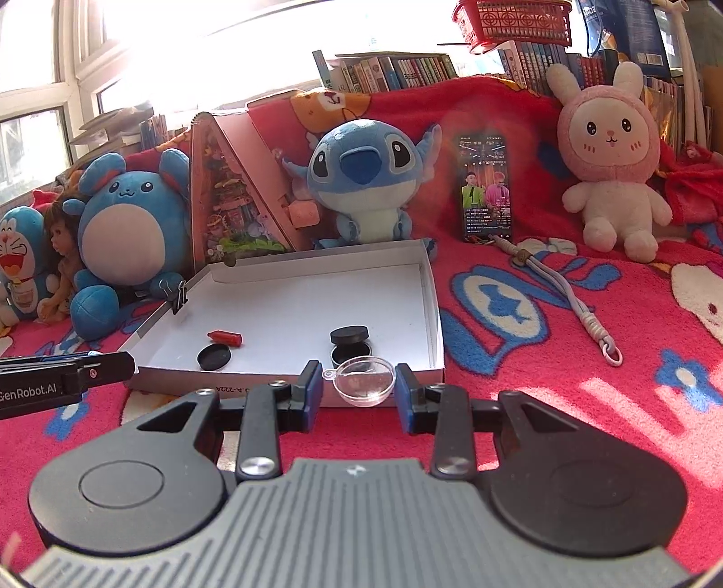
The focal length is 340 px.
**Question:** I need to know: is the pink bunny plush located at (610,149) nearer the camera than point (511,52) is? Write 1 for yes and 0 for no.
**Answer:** 1

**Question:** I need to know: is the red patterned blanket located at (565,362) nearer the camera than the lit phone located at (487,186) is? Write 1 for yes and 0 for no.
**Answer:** 1

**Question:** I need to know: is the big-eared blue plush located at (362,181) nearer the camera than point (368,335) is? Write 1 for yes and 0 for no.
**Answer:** 0

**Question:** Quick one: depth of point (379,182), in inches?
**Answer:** The depth of point (379,182) is 15.0 inches.

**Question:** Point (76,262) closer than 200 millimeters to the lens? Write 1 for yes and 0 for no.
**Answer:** 0

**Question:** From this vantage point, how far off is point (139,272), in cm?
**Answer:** In this image, the depth of point (139,272) is roughly 42.3 centimeters.

